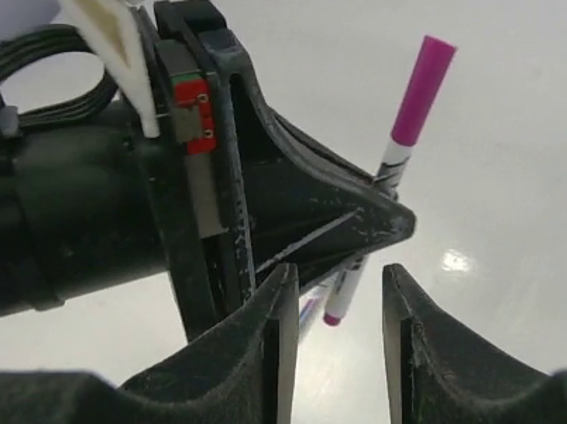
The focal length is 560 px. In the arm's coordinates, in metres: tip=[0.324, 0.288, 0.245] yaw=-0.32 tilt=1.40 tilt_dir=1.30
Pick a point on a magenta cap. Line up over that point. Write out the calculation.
Magenta cap: pixel (436, 54)
Going straight down, the gripper lands at: (450, 412)
Offset right in the picture ≈ 0.031 m, ignoring height (the point only appears left of the landing spot because of the viewpoint)
Offset up in the picture ≈ 0.087 m
Picture right, in the arm's axes = (cos(yaw), sin(yaw)) = (cos(-0.32), sin(-0.32)) = (0.949, -0.315)
Picture up, in the arm's axes = (-sin(yaw), cos(yaw)) = (0.315, 0.949)
Move = offset right × picture right + offset up × picture up = 0.031 × (0.949, -0.315) + 0.087 × (0.315, 0.949) = (0.057, 0.073) m
New position = tip + move = (0.324, 0.288) + (0.057, 0.073) = (0.381, 0.361) m
Distance to move = √(0.057² + 0.073²) = 0.093 m
Already lined up (within 0.02 m)? 0.093 ≥ 0.02, so no
